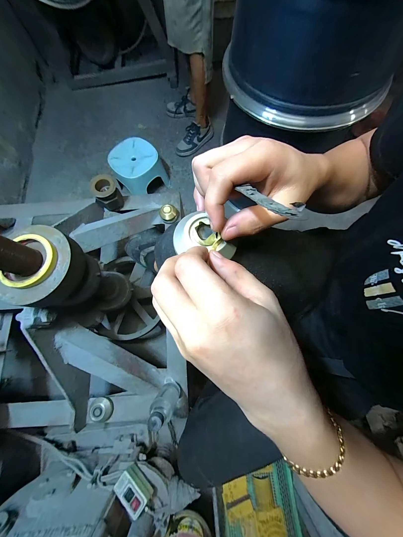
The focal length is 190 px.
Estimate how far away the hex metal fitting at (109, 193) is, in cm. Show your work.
Edges: (100, 174), (115, 211)
True span ≈ 14.6 cm
Span in the image = √((115 - 100)² + (211 - 174)²) = 40 px
Distance from the camera = focal length × true span / span in the image = 190 × 14.6 / 40 = 69.3 cm
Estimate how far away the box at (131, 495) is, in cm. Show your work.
Edges: (135, 463), (134, 521)
True span ≈ 14.4 cm
Span in the image = √((135 - 134)² + (521 - 463)²) = 58 px
Distance from the camera = focal length × true span / span in the image = 190 × 14.4 / 58 = 47.2 cm
